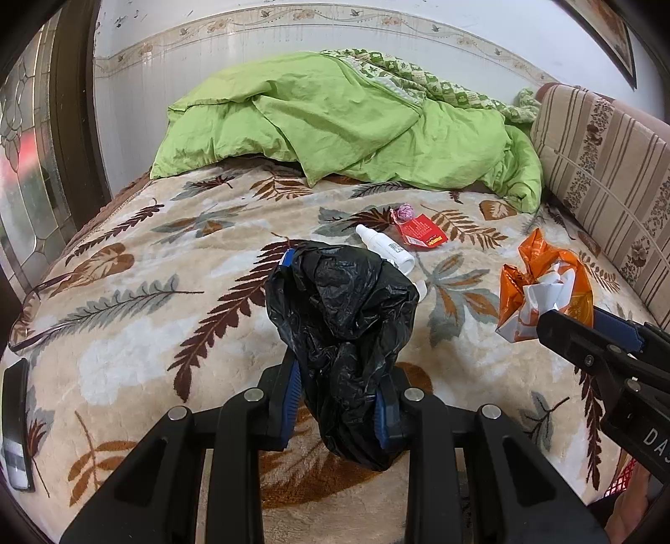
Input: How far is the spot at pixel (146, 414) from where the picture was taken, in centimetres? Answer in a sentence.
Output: The spot at pixel (146, 414) sits 13.3 centimeters from the camera.
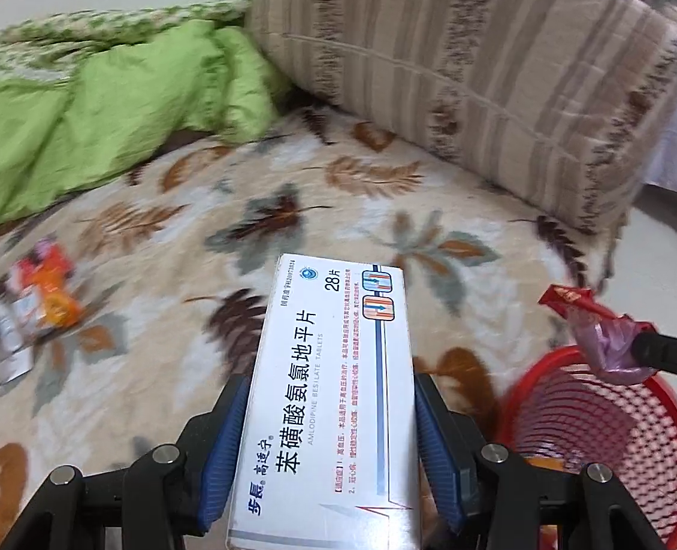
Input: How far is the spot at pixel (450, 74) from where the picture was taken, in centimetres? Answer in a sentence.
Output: The spot at pixel (450, 74) sits 44.9 centimeters from the camera.
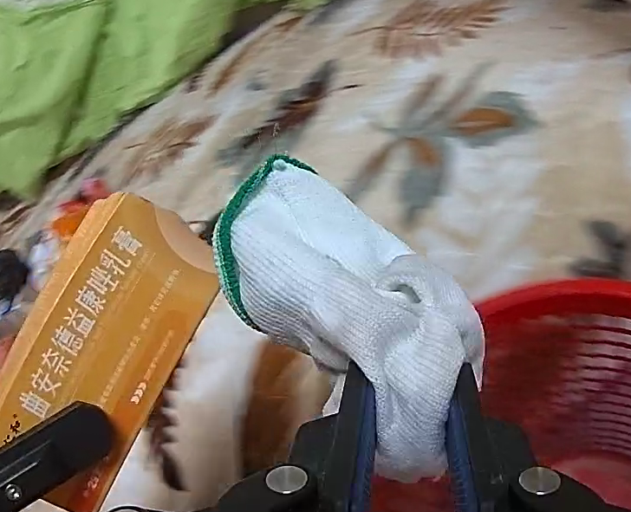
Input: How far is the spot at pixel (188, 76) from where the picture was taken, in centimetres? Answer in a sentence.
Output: The spot at pixel (188, 76) sits 77.7 centimeters from the camera.
